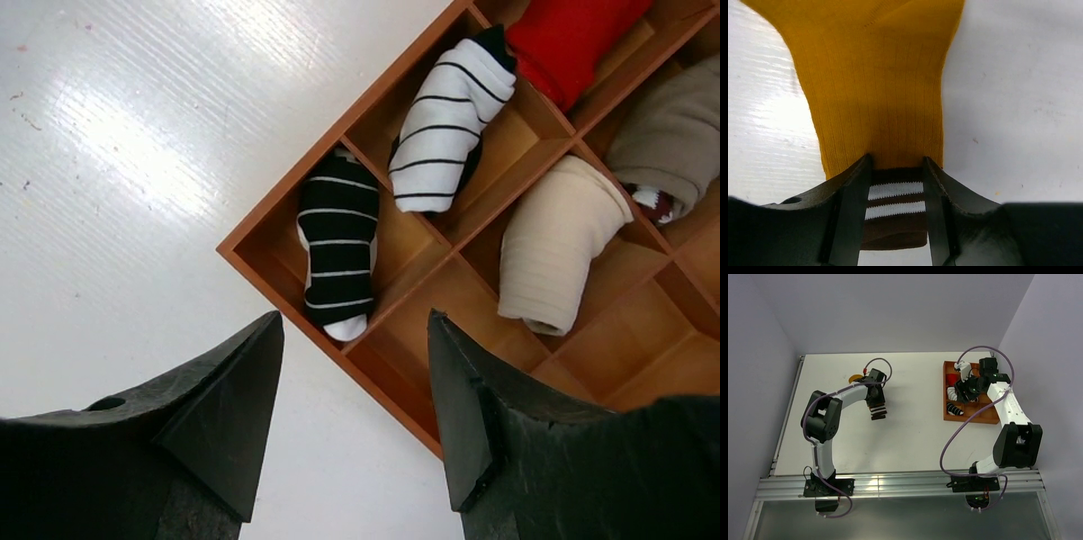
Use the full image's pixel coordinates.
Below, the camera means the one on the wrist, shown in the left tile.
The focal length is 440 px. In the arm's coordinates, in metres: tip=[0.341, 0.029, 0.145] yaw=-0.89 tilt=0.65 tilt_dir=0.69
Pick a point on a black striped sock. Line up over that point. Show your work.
Black striped sock: pixel (336, 253)
Where the gripper would land: (361, 265)
Error right in the image ≈ -0.014 m
Error up in the image ≈ 0.007 m
Image right, in the arm's axes = (cos(yaw), sin(yaw)) = (cos(-0.89), sin(-0.89)) = (0.629, -0.777)
Image up, in the arm's axes = (-sin(yaw), cos(yaw)) = (0.777, 0.629)
Move = error right × image right + error up × image up = -0.014 × (0.629, -0.777) + 0.007 × (0.777, 0.629) = (-0.003, 0.015) m
New position = tip + move = (0.341, 0.029) + (-0.003, 0.015) = (0.338, 0.044) m
Length of the move = √((-0.003)² + 0.015²) = 0.015 m
Lined up before the move (within 0.02 m)? 0.015 < 0.02, so yes
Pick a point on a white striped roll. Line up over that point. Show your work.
White striped roll: pixel (444, 125)
Where the gripper would land: (361, 265)
Error right in the image ≈ 0.040 m
Error up in the image ≈ 0.070 m
Image right, in the arm's axes = (cos(yaw), sin(yaw)) = (cos(-0.89), sin(-0.89)) = (0.629, -0.777)
Image up, in the arm's axes = (-sin(yaw), cos(yaw)) = (0.777, 0.629)
Move = error right × image right + error up × image up = 0.040 × (0.629, -0.777) + 0.070 × (0.777, 0.629) = (0.080, 0.013) m
New position = tip + move = (0.341, 0.029) + (0.080, 0.013) = (0.421, 0.042) m
Length of the move = √(0.080² + 0.013²) = 0.081 m
Lined up before the move (within 0.02 m)? 0.081 ≥ 0.02, so no
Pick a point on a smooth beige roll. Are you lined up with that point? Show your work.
Smooth beige roll: pixel (557, 241)
Where the gripper would land: (361, 265)
Error right in the image ≈ 0.098 m
Error up in the image ≈ 0.015 m
Image right, in the arm's axes = (cos(yaw), sin(yaw)) = (cos(-0.89), sin(-0.89)) = (0.629, -0.777)
Image up, in the arm's axes = (-sin(yaw), cos(yaw)) = (0.777, 0.629)
Move = error right × image right + error up × image up = 0.098 × (0.629, -0.777) + 0.015 × (0.777, 0.629) = (0.073, -0.067) m
New position = tip + move = (0.341, 0.029) + (0.073, -0.067) = (0.414, -0.038) m
Length of the move = √(0.073² + (-0.067)²) = 0.099 m
Lined up (within 0.02 m)? 0.099 ≥ 0.02, so no
